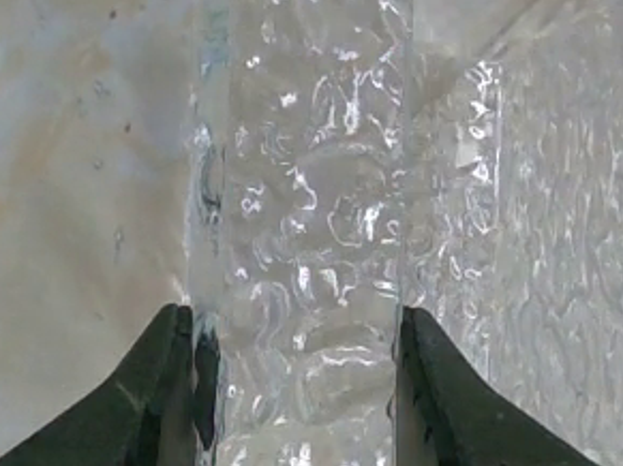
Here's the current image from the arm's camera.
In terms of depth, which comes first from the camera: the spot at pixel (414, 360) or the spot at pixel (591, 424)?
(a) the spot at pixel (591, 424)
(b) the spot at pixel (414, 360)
b
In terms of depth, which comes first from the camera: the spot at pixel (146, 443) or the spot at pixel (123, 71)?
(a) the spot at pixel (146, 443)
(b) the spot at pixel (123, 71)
a
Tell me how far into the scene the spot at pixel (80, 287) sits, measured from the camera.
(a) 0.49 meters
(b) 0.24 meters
b
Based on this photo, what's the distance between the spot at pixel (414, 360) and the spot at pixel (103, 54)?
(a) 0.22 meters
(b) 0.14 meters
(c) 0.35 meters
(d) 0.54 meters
b
